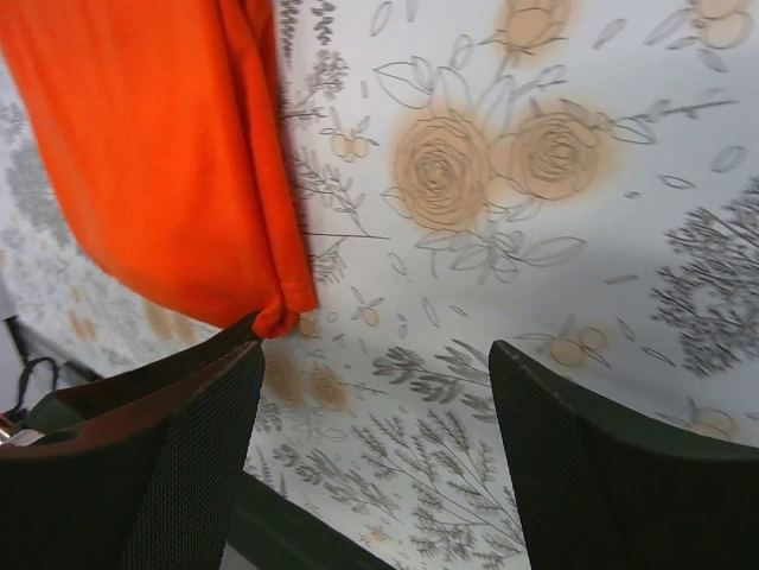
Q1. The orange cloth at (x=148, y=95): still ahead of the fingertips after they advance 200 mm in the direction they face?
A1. No

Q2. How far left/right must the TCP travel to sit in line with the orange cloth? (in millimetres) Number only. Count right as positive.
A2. -108

